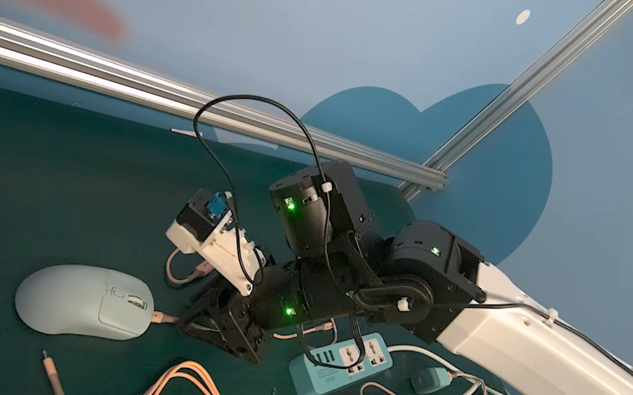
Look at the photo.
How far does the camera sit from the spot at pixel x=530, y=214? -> Depth: 30.3 inches.
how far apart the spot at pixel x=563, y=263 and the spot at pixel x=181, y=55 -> My estimate is 28.9 inches.
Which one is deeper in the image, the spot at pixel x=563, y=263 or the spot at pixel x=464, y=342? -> The more distant is the spot at pixel x=563, y=263.
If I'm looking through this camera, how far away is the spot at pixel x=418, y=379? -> I'd estimate 22.0 inches.
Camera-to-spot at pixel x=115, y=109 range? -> 20.5 inches or so.
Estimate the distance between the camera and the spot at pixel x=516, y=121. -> Close to 31.5 inches.
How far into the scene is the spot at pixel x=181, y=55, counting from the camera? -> Maybe 20.5 inches.
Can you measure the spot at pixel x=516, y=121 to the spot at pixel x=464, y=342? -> Straight line: 25.9 inches.
